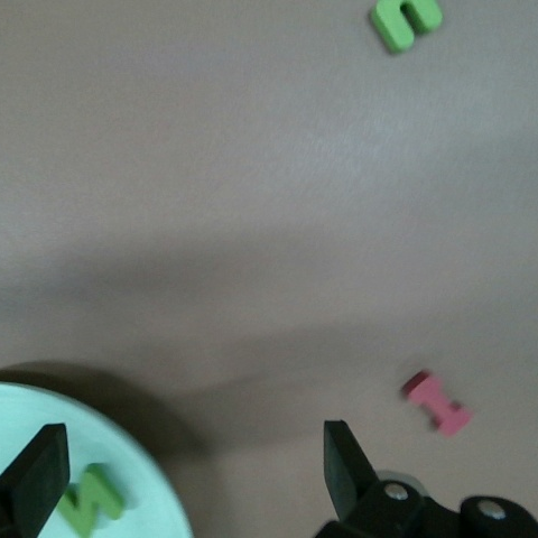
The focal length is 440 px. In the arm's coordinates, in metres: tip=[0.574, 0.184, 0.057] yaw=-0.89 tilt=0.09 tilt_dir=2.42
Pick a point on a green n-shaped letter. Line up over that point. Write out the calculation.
Green n-shaped letter: pixel (398, 19)
Where the gripper would land: (213, 369)
Gap right in the image: about 0.086 m
Gap up in the image: about 0.166 m
Image right, in the arm's axes = (cos(yaw), sin(yaw)) = (cos(-0.89), sin(-0.89)) = (0.629, -0.777)
Image up, in the arm's axes = (-sin(yaw), cos(yaw)) = (0.777, 0.629)
Move = gap right * image right + gap up * image up = 0.086 * (0.629, -0.777) + 0.166 * (0.777, 0.629) = (0.183, 0.038) m
Target = tip + move = (0.574, 0.184) + (0.183, 0.038) = (0.757, 0.222) m
Length of the move = sqrt(0.183^2 + 0.038^2) = 0.187 m
Lined up to begin with (within 0.02 m)? 0.187 >= 0.02, so no
